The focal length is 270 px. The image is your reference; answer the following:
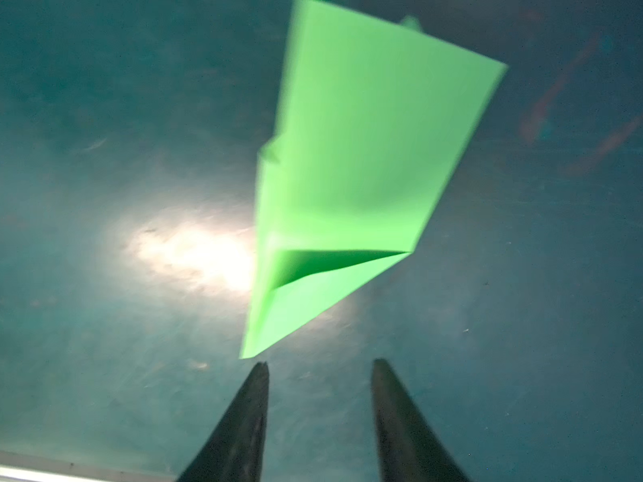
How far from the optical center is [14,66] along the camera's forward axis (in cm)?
13.1

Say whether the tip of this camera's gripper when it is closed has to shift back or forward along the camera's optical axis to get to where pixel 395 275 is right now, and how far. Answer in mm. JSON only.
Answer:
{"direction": "forward", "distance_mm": 84}

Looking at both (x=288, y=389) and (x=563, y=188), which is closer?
(x=563, y=188)

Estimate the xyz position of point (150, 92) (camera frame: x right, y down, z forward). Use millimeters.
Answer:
(-92, -75, 137)

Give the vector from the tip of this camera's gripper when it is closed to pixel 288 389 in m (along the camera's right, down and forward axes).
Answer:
(-0.021, 0.061, 0.116)

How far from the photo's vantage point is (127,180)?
153mm

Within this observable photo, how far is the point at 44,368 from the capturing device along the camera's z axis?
7.86 inches

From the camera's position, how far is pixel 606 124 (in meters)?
0.152

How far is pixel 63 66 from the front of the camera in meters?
0.131

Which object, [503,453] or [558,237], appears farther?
[503,453]

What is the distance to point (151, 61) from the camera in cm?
13.2

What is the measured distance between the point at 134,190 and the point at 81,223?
41mm

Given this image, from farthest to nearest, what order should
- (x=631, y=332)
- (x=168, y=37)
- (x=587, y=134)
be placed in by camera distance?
(x=631, y=332) → (x=587, y=134) → (x=168, y=37)

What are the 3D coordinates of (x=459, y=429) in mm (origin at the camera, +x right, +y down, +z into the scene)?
(113, 144, 233)

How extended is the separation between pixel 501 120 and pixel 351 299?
133 mm

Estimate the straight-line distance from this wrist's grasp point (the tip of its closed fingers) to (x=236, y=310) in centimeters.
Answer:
10.5

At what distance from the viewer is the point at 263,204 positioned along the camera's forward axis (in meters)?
0.161

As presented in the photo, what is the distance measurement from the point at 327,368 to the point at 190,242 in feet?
0.427

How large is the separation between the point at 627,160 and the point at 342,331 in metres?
0.197

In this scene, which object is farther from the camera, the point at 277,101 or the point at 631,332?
the point at 631,332

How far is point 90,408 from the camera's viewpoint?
0.704 feet

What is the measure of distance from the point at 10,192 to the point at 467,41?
269mm

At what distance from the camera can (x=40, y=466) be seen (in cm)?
23.5

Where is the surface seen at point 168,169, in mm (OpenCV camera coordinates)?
(-89, -39, 152)

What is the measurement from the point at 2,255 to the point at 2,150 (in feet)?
0.215

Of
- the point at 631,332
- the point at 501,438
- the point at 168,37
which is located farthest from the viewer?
the point at 501,438

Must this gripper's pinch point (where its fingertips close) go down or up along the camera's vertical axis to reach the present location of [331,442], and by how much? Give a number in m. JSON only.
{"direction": "down", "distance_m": 0.111}
